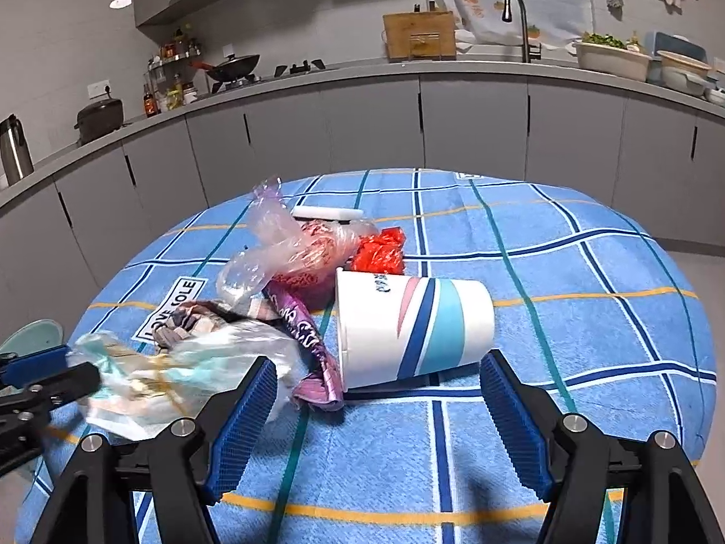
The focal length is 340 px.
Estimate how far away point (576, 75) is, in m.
0.99
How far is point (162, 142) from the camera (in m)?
1.42
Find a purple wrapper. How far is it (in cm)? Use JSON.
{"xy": [313, 350], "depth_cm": 20.0}
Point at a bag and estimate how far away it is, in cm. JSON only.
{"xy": [185, 378], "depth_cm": 14.1}
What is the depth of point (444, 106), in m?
1.23
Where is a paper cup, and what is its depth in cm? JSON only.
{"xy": [413, 328], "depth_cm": 17.4}
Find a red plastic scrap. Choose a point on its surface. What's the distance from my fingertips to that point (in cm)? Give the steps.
Where the fingertips would meet: at (377, 364), depth: about 12.9 cm
Red plastic scrap: at (379, 250), depth: about 26.3 cm
Ahead = object depth - fingertip depth = 26.3 - 12.9 = 13.4 cm
Right of the fingertips: about 0.3 cm
Down from the fingertips: about -5.1 cm
Distance = sqrt(ahead^2 + right^2 + down^2) = sqrt(13.4^2 + 0.3^2 + (-5.1)^2) = 14.3 cm
